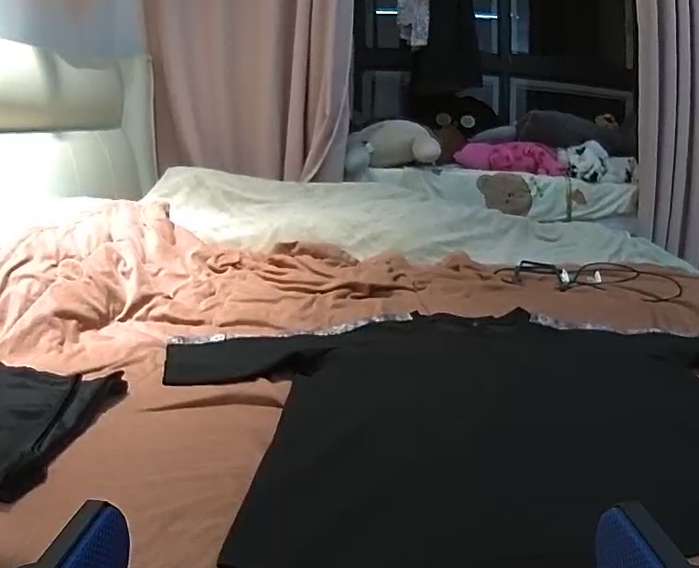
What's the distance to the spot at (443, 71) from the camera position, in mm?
2095 mm
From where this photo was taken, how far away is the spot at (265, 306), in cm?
96.8 cm
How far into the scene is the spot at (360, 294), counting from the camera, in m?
1.012 m
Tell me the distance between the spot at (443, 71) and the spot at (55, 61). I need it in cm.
141.3 cm
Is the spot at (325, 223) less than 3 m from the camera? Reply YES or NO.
YES
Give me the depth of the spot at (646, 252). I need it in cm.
139.3 cm
